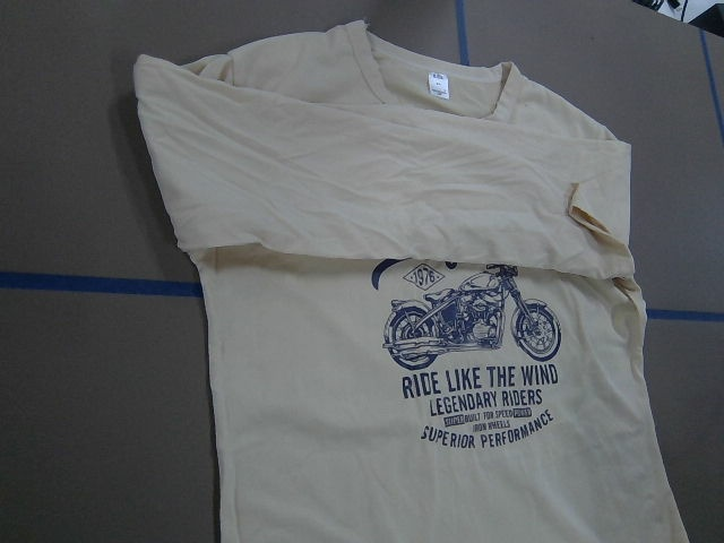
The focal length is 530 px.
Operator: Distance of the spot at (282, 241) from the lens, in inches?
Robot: 15 inches
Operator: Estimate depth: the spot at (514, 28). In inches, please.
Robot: 22 inches
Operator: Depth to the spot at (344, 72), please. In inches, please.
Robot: 18 inches
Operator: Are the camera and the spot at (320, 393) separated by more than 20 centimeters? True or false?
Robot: true
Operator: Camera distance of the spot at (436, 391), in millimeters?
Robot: 404 millimeters
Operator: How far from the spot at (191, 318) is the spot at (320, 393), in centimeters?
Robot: 10 centimeters
